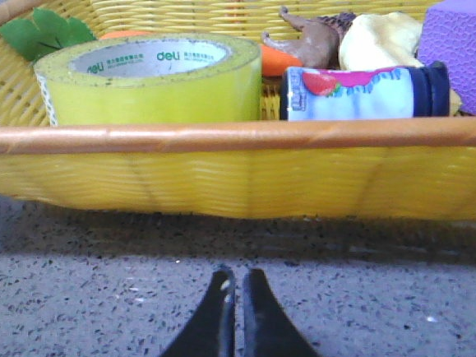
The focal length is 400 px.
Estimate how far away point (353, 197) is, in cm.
15.8
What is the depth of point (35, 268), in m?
0.18
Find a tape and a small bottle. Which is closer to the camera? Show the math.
Tape: pixel (180, 77), depth ≈ 17.0 cm
Small bottle: pixel (390, 92), depth ≈ 19.8 cm
Depths: 17.0 < 19.8
Answer: tape
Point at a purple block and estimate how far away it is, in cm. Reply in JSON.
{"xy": [458, 28], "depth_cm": 24.2}
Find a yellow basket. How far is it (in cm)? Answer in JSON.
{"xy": [422, 169], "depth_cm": 13.8}
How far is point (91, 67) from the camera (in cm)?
22.3
